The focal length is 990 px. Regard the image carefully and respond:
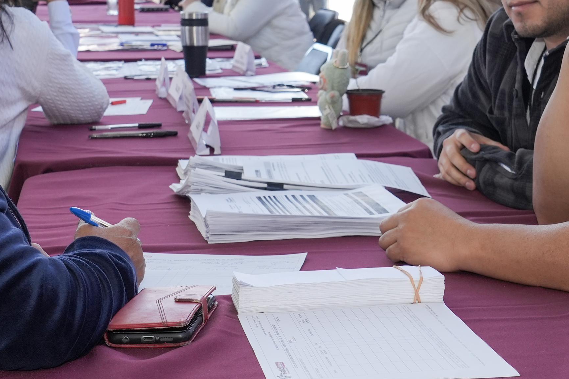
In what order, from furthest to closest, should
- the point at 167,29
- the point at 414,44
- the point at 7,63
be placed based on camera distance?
the point at 167,29 → the point at 414,44 → the point at 7,63

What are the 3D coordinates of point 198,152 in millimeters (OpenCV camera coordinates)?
(-188, -82, 2174)

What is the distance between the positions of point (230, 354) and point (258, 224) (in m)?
0.48

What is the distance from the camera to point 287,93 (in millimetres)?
3100

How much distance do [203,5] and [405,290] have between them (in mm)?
3779

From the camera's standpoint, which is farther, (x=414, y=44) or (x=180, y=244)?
(x=414, y=44)

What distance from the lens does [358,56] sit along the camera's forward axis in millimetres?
3964

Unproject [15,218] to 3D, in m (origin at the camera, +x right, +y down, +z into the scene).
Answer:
(-0.32, 0.03, 1.20)

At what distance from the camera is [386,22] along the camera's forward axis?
3865 mm

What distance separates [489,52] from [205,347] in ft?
5.07

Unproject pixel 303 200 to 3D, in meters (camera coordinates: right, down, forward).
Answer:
(0.03, 0.02, 1.67)

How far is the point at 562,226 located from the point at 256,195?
0.57 metres

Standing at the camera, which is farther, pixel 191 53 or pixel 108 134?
pixel 191 53

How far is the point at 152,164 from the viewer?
2165 mm

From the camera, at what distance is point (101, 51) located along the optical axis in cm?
421

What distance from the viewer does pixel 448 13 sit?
3039 mm

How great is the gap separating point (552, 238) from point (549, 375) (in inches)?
12.0

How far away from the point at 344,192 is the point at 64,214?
0.49m

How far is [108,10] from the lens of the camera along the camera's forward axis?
6.48 m

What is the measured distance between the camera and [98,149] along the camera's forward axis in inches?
92.0

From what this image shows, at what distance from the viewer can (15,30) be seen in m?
2.48

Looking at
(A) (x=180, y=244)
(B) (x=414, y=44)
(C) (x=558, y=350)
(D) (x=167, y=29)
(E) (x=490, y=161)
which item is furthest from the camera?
(D) (x=167, y=29)

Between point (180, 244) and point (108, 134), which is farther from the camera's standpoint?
point (108, 134)
